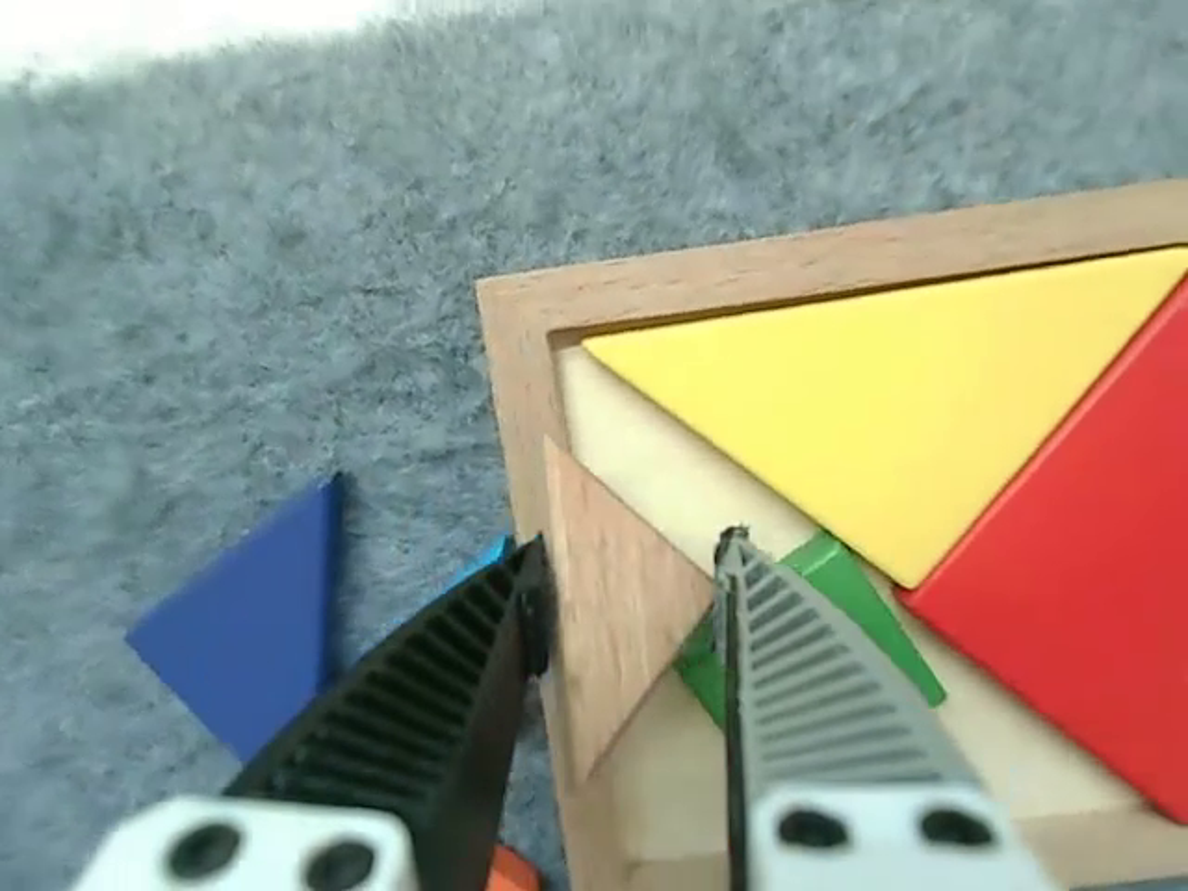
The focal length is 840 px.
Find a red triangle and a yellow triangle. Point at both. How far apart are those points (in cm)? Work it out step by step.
Red triangle: at (1079, 557), depth ≈ 13.9 cm
Yellow triangle: at (890, 400), depth ≈ 13.4 cm
Offset in the image plane ≈ 4.2 cm
Depth offset = 13.9 - 13.4 = 0.5 cm
Straight-line distance = √(offset in the image plane² + depth offset²) = √(4.2² + 0.5²) = 4.2 cm
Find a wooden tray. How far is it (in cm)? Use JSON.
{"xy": [518, 372], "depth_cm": 13.6}
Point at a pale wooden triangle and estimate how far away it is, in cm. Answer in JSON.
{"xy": [613, 652], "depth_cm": 12.4}
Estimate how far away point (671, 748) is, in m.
0.156
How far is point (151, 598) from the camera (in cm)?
15.4
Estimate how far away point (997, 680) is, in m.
0.145
